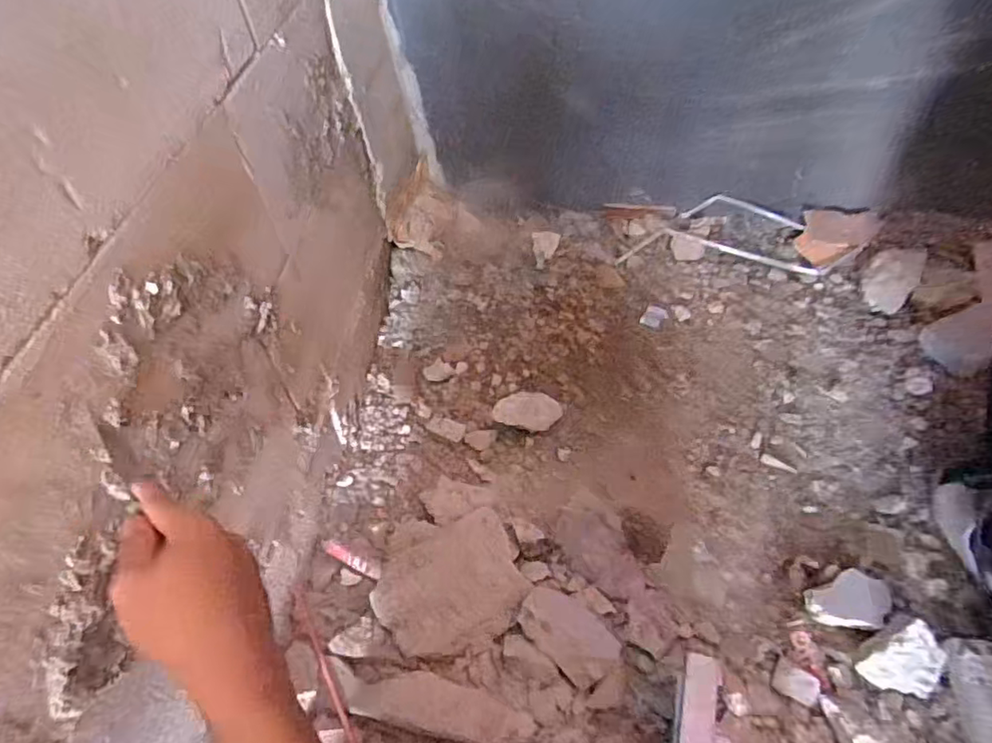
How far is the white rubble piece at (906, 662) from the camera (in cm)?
71.3
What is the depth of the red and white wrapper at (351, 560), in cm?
84.9
